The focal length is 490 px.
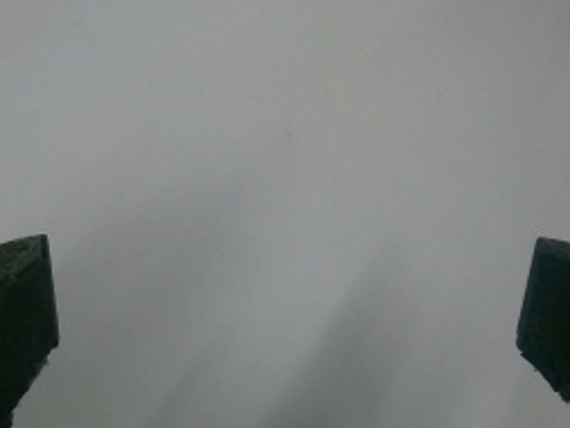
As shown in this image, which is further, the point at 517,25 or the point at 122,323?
the point at 517,25

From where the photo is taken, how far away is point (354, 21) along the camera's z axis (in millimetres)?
245

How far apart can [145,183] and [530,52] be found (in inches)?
7.79

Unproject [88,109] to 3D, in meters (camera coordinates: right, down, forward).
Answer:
(-0.079, -0.042, 0.190)

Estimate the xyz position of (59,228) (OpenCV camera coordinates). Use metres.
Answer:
(-0.077, 0.005, 0.160)

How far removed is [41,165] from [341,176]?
0.112 meters

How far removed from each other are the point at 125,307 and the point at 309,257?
6.3cm

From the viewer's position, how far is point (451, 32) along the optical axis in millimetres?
250

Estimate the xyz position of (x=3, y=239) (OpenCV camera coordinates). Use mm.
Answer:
(-94, 9, 155)

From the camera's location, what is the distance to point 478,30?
25.5 centimetres

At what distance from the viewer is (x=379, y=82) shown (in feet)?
0.732

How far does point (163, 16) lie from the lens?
0.228 metres

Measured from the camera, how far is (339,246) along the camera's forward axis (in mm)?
173

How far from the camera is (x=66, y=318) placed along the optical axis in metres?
0.144

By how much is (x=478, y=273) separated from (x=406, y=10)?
0.489 feet

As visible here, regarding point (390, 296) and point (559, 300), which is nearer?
point (559, 300)

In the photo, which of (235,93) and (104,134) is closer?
(104,134)

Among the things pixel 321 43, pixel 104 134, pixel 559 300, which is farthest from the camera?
pixel 321 43

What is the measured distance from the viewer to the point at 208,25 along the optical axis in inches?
9.00

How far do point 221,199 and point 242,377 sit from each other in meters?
0.064

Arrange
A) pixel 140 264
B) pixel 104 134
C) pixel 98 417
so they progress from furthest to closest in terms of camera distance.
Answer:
pixel 104 134 → pixel 140 264 → pixel 98 417

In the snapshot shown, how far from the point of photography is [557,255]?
87 millimetres

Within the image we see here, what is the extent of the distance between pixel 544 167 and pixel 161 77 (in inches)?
6.40
